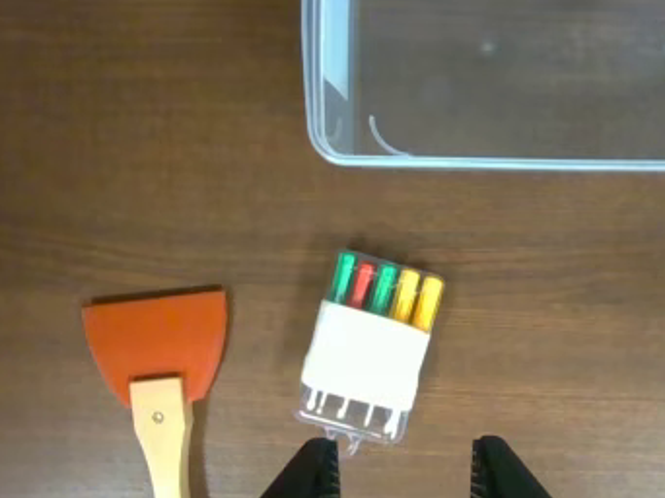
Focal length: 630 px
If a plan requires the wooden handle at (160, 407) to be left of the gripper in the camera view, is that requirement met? yes
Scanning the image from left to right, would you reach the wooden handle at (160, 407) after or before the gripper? before
